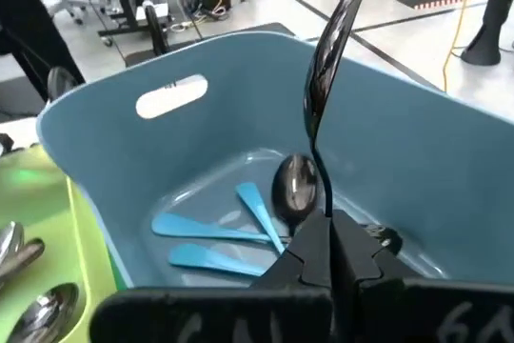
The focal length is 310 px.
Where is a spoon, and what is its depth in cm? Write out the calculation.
Pixel: (296, 177)
Endpoints: (271, 195), (317, 195)
Span in the image = 317 − 271 = 46 px
Physical span ≈ 4.0 cm
Distance = focal length × physical span / span in the image = 310 × 4.0 / 46 = 27.0 cm
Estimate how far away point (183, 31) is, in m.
2.951
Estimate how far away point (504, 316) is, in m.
0.035
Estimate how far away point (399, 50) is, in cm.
245.7
